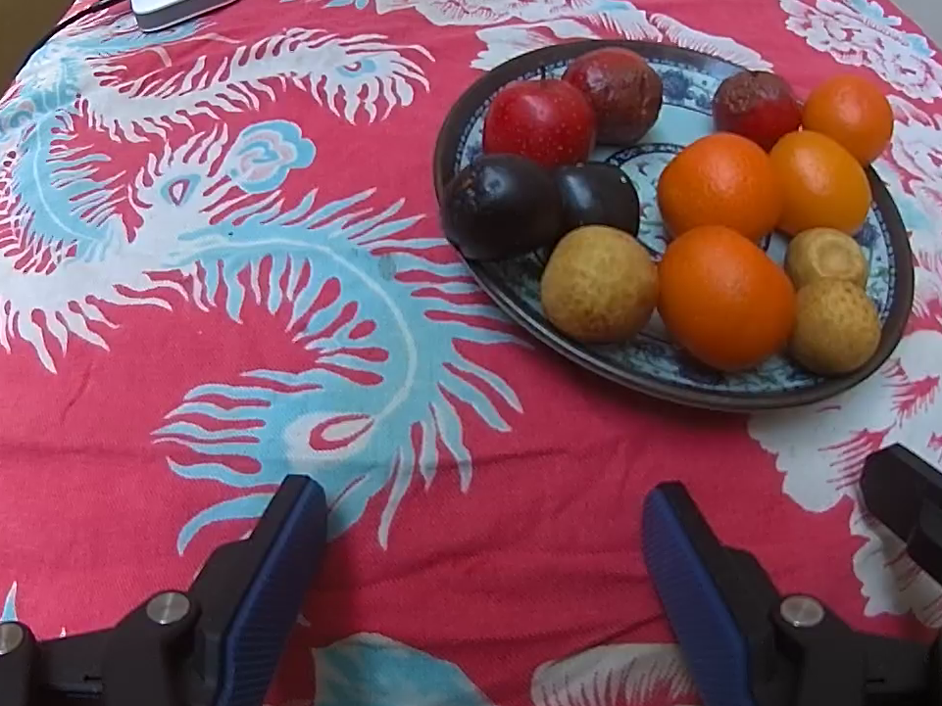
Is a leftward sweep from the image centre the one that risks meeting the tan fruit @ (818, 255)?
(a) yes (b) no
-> (b)
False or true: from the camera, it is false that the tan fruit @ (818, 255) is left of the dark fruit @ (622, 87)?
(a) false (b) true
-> (b)
